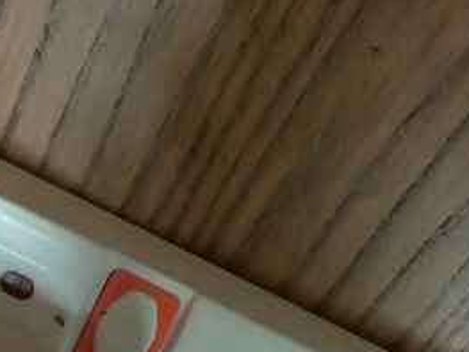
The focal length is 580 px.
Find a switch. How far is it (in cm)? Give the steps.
Pixel: (136, 310)
Edge pixels: (92, 313), (160, 347)
Apparent size = √((160 - 92)² + (347 - 313)²) = 76 px
Actual size ≈ 1.5 cm
Depth = focal length · actual size / apparent size = 580 · 1.5 / 76 = 11.4 cm
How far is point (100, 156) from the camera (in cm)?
12.6
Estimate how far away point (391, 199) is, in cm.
12.3
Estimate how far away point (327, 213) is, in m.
0.126
